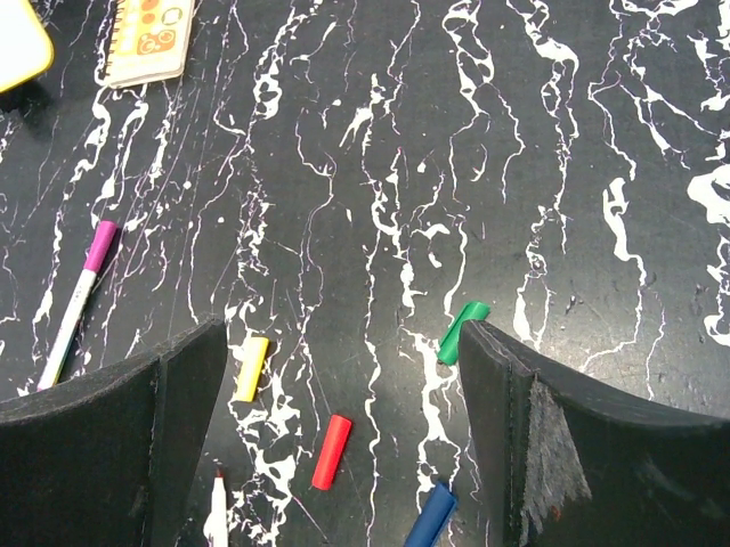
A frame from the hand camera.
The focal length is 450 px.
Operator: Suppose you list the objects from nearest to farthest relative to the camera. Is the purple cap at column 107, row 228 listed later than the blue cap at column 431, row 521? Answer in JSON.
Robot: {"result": "yes"}
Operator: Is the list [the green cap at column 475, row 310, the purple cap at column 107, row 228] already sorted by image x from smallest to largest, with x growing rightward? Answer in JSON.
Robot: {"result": "no"}
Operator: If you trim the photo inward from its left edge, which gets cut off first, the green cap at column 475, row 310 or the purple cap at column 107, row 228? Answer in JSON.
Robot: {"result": "the purple cap"}
